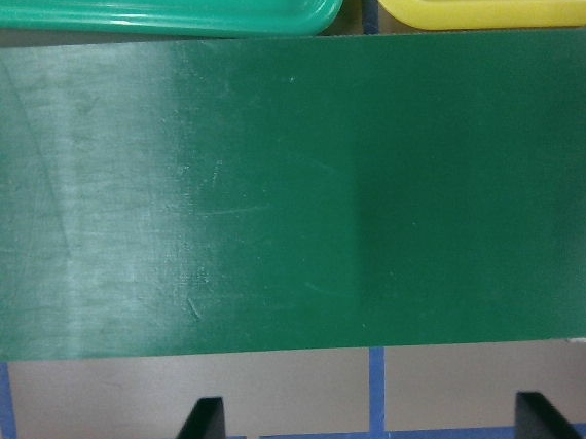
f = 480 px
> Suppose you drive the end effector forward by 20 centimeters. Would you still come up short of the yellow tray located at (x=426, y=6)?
no
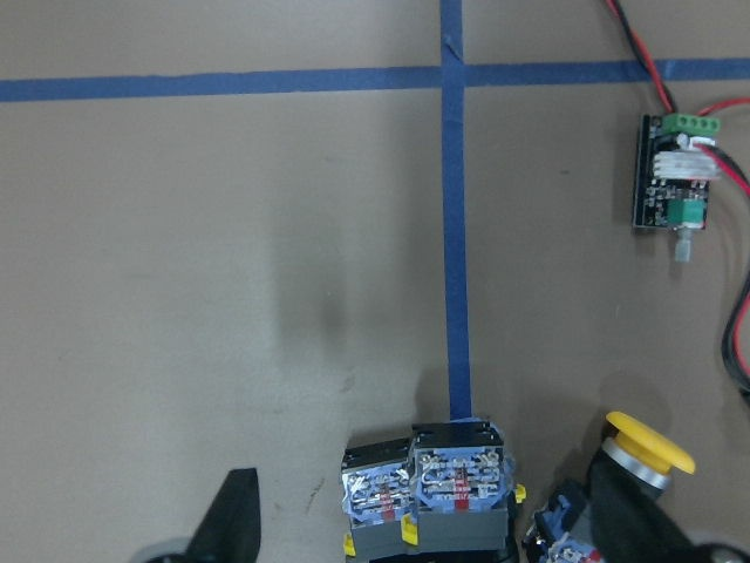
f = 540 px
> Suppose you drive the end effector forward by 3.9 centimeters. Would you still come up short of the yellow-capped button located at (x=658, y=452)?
yes
